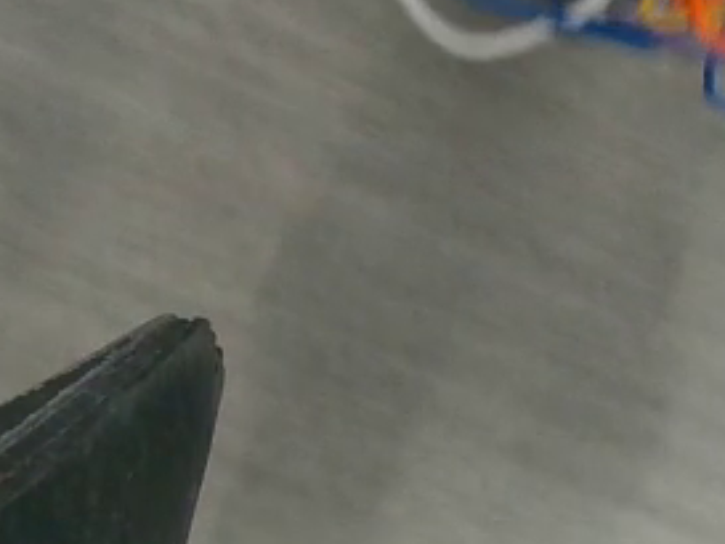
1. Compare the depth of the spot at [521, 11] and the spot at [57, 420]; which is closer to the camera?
the spot at [57, 420]
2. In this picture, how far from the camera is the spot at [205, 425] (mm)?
152 mm
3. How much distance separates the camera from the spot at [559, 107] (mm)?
179 mm
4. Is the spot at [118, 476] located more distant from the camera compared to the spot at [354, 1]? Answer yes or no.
no
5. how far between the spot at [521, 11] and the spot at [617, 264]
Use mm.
47 mm
